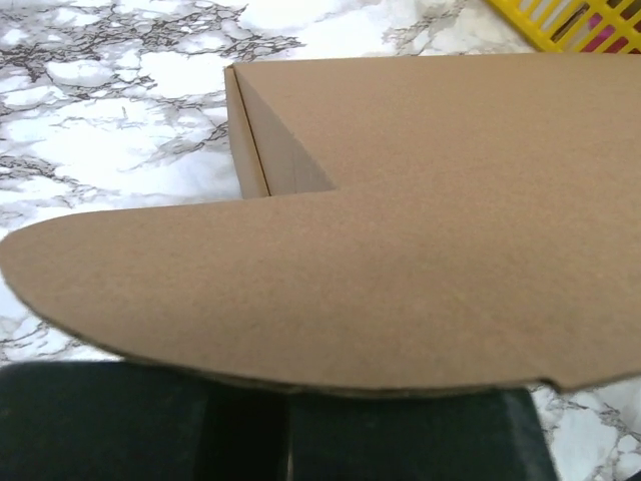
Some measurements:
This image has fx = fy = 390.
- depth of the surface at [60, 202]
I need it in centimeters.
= 23.2
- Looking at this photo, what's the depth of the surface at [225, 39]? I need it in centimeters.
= 30.1
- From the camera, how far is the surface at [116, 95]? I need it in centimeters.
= 26.4
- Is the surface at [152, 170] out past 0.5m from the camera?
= No.
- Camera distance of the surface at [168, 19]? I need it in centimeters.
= 29.5
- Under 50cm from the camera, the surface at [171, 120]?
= Yes.
